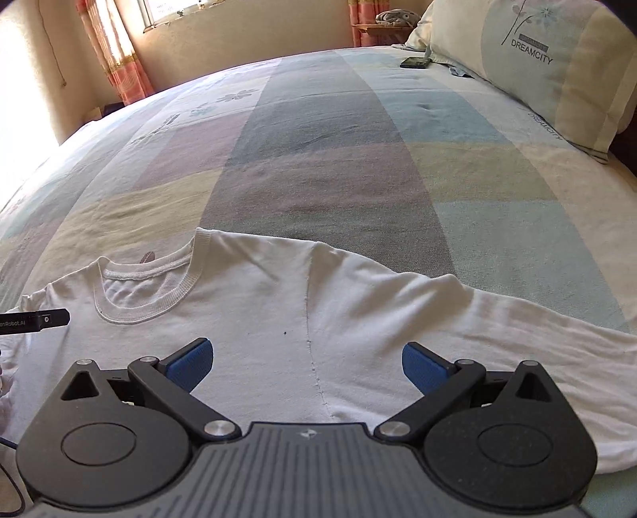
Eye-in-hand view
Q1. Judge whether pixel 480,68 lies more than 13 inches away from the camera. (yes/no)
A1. Yes

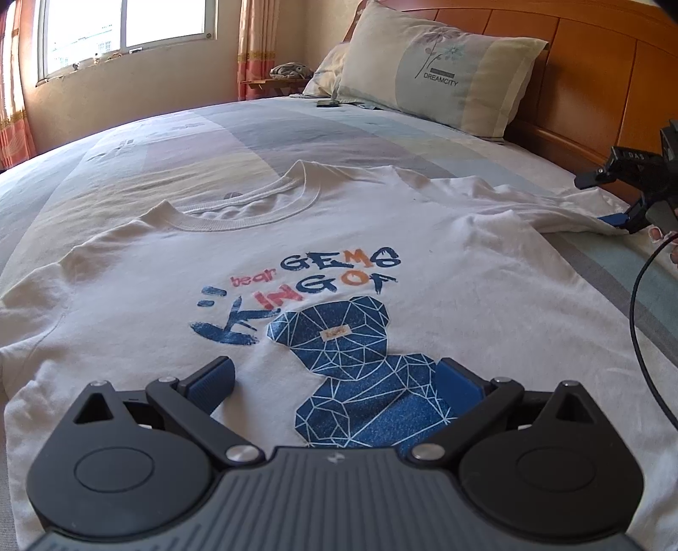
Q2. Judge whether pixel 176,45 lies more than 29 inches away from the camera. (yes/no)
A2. Yes

